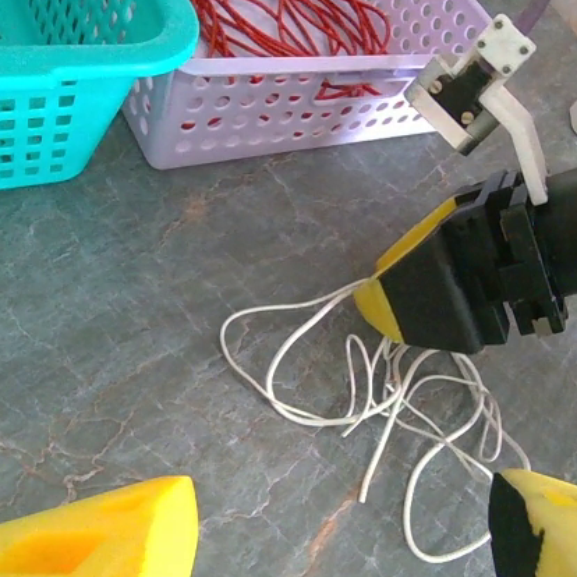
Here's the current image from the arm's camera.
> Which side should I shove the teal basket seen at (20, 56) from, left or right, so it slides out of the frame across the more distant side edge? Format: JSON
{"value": "left"}
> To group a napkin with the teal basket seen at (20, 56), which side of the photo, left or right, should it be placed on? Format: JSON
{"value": "left"}
